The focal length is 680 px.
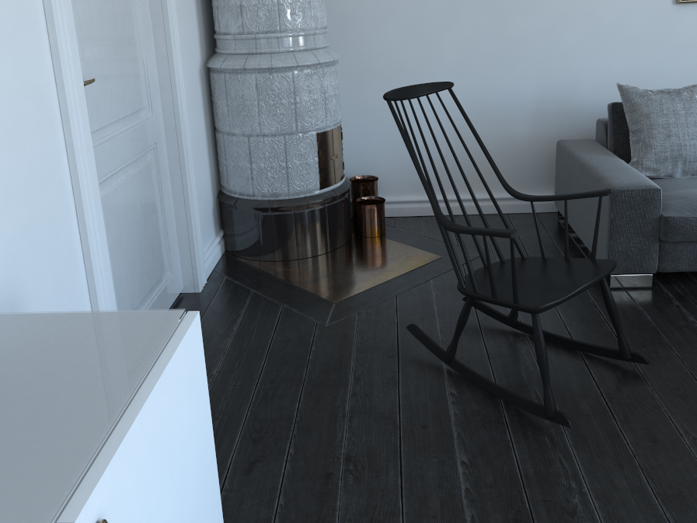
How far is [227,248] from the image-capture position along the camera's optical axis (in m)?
3.83

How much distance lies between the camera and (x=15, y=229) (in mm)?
1776

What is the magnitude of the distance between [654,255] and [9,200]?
2.60 meters

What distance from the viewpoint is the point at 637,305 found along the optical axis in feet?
9.86

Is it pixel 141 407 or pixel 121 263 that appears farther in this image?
pixel 121 263

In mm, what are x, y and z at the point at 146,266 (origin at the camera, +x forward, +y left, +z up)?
(2859, 835, -17)

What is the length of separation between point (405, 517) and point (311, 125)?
2.10 metres

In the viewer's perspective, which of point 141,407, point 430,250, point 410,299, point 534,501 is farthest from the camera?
point 430,250

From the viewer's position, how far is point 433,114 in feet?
13.2

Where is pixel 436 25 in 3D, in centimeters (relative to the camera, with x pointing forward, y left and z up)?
(382, -51, 136)

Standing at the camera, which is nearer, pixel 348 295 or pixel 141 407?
pixel 141 407

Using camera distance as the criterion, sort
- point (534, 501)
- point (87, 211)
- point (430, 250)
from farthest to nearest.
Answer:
point (430, 250)
point (87, 211)
point (534, 501)

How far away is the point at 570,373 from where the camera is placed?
2.54m

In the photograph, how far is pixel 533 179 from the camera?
4140 mm

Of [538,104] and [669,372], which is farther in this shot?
[538,104]

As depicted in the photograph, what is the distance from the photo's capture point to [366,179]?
13.6ft

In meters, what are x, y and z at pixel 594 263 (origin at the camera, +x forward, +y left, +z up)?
(2.48, -0.88, 0.00)

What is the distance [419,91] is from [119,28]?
3.88 ft

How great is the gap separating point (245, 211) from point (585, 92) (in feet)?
6.87

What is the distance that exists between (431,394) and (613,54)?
2.48m

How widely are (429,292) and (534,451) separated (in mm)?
1166

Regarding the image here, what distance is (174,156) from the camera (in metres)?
3.11

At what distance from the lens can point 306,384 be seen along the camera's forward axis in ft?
8.41
